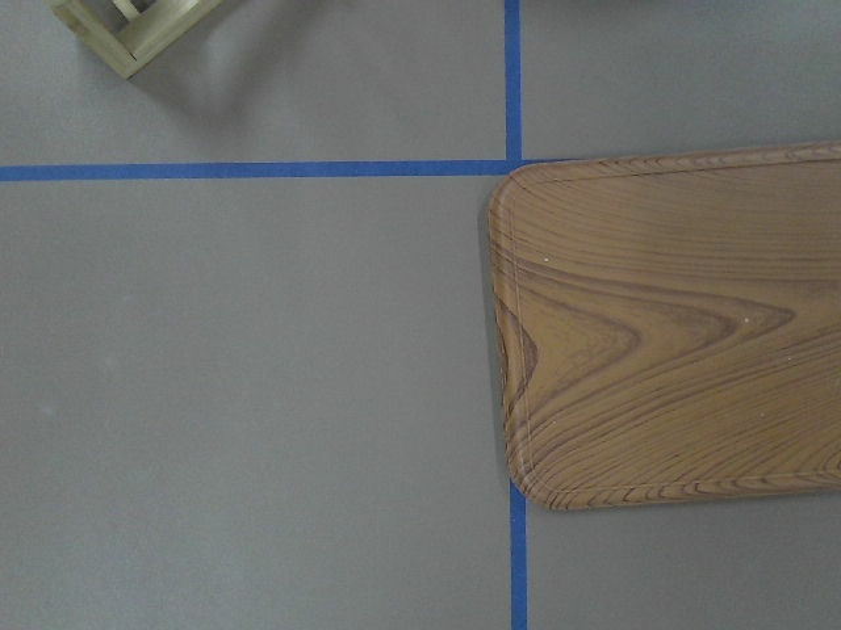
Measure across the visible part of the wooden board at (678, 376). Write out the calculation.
Actual size ≈ 21.1 cm
Endpoints: (662, 156), (687, 499)
Apparent size = √((687 − 662)² + (499 − 156)²) = 344 px
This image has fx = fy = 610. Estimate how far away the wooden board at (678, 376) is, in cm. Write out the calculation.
Depth = focal length × actual size / apparent size = 610 × 21.1 / 344 = 37.4 cm
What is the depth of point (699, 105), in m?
0.39
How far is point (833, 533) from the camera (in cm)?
37.8
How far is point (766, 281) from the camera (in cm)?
37.6
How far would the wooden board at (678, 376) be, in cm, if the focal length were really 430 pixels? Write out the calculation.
Depth = focal length × actual size / apparent size = 430 × 21.1 / 344 = 26.4 cm
